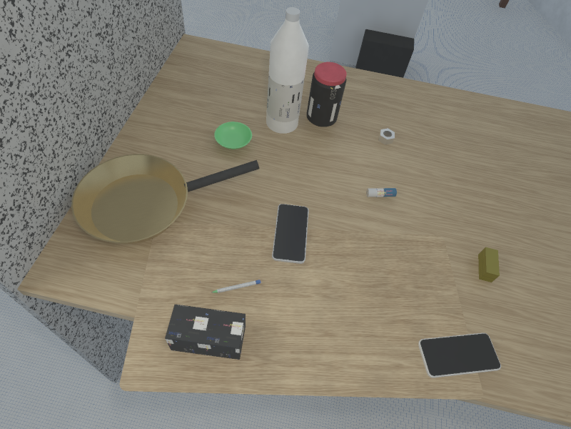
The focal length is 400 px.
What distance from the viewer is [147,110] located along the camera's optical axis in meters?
1.091

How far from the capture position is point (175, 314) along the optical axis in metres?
0.703

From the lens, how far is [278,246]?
871 mm

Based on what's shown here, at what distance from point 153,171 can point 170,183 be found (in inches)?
2.13

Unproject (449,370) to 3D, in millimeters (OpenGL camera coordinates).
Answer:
(305, -289, -750)

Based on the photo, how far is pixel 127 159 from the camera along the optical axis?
936 millimetres

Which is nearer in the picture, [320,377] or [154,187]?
[320,377]

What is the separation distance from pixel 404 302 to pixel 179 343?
17.71 inches

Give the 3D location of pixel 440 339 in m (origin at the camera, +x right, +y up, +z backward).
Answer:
(0.301, -0.243, -0.781)

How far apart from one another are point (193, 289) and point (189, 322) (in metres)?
0.118

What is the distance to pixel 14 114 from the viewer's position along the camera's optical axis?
0.678m

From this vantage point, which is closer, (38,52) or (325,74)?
(38,52)

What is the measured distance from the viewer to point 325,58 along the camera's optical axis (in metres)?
2.561

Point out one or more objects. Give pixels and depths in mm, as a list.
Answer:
- block (488,264): 860 mm
- box (206,332): 690 mm
- nut (386,136): 1079 mm
- bowl (233,135): 1058 mm

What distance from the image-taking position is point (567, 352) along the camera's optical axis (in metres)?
0.799

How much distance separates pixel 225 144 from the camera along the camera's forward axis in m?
1.036

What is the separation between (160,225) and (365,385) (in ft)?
1.736
